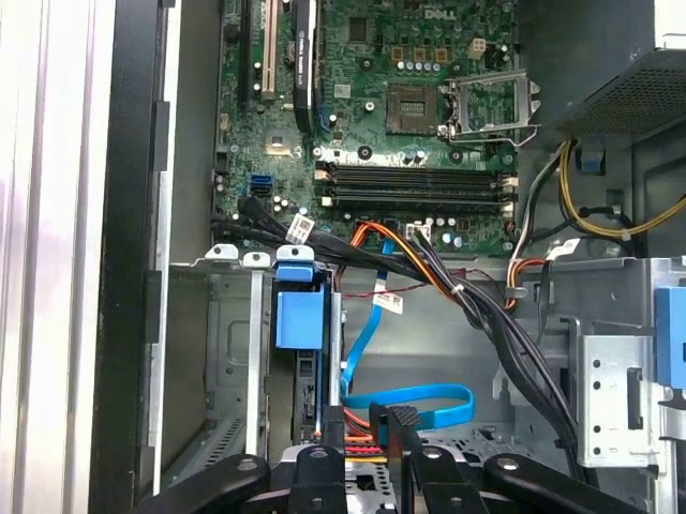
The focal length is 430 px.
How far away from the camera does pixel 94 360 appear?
177 mm

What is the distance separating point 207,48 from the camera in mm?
310

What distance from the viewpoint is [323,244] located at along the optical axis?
274mm

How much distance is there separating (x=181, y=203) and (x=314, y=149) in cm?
12.8

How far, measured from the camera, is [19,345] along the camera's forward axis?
34.4 centimetres

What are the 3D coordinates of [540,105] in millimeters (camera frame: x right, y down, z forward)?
(154, -122, 324)

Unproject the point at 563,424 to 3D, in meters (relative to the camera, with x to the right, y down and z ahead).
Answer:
(0.119, 0.086, 0.225)

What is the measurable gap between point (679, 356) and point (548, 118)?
0.641 ft

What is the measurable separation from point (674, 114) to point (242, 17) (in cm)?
32.8

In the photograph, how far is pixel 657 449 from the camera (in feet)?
0.64

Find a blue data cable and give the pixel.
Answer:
(460, 412)

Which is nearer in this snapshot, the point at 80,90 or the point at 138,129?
the point at 138,129

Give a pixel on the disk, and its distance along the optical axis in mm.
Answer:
(307, 376), 202 mm

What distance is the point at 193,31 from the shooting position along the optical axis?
26.8 cm

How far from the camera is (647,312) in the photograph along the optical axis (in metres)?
0.20

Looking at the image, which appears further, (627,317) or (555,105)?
(555,105)

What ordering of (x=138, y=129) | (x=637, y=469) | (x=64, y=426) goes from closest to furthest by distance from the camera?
(x=138, y=129), (x=637, y=469), (x=64, y=426)

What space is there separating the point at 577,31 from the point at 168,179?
276mm

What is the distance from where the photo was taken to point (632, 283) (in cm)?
21.2
